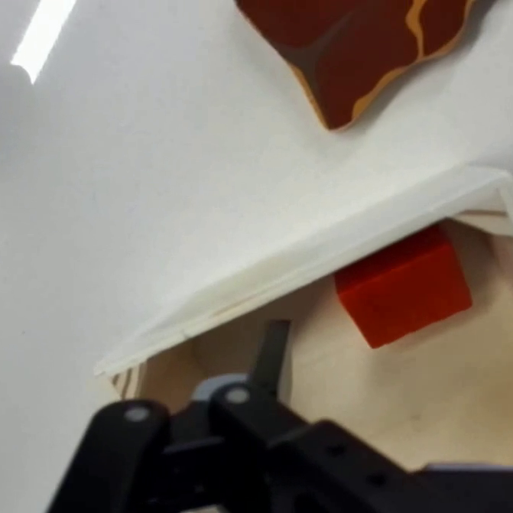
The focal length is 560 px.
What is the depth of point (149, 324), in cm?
22.3
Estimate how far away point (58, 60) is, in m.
0.205
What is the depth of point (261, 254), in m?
0.218
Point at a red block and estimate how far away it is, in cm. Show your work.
Position in the image: (403, 289)
Endpoints: (348, 312), (458, 263)
Size in pixels = √((458 - 348)² + (312 - 263)²) = 120 px
Real size ≈ 3.9 cm
Depth = focal length · real size / size in pixels = 560 · 3.9 / 120 = 18.2 cm
